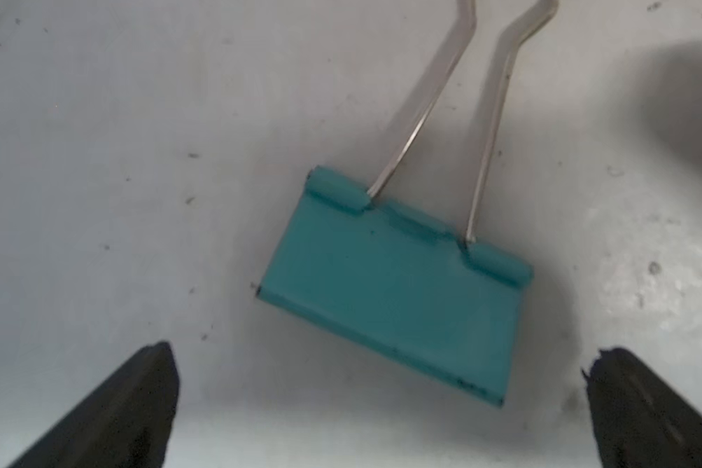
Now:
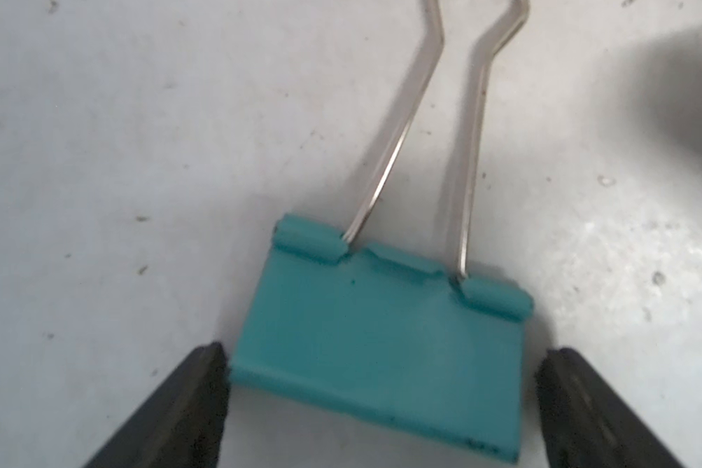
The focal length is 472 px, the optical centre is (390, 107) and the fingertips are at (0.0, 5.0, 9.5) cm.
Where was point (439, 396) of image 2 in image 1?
[440, 341]
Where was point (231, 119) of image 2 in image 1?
[278, 76]
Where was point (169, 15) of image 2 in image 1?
out of view
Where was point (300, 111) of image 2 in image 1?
[339, 75]
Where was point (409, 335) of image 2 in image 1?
[418, 285]
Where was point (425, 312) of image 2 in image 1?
[434, 268]
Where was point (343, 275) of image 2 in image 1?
[364, 225]
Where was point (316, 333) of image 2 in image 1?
[336, 267]
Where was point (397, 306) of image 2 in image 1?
[410, 259]
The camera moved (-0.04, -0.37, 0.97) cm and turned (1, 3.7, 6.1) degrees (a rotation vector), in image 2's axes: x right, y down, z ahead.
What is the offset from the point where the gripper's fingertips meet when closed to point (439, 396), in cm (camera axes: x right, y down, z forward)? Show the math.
Same point in image 1: (440, 341)
Lens distortion: small
With the camera's turn undone = (440, 341) rotated by (-1, -3.7, -6.1) degrees = (435, 345)
Parallax in y = 345 - 396 = -51 px
Pixels from centre = 345 - 107 = 238 px
Depth = (focal length × move down - pixels from centre × move ahead) / parallax = (472 × (-0.37) - 238 × 0.97) / (-51) = (-174.64 - 230.86) / (-51) = -405.5 / (-51) = 8.0 cm
Right of the camera ≈ 0.8 cm
Down from the camera ≈ 4.6 cm
From the fingertips = (right, down, depth) - fingertips = (0.8, 4.6, 8.0) - (0.0, 5.0, 9.5) = (0.8, -0.4, -1.5) cm
Between the fingers? maybe
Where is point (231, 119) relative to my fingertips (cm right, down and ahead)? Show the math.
Same point in image 1: (278, 76)
Lens distortion: small, but non-square pixels can throw off triangulation
Estimated depth ≈ 9.5 cm
Right of the camera = (x - centre x) × depth / focal length = (231 - 390) × 9.5 / 472 = -3.2 cm
Down from the camera = (y - centre y) × depth / focal length = (119 - 107) × 9.5 / 472 = 0.2 cm
From the fingertips = (right, down, depth) - fingertips = (-3.2, 0.2, 9.5) - (0.0, 5.0, 9.5) = (-3.2, -4.8, 0.0) cm
Between the fingers? no
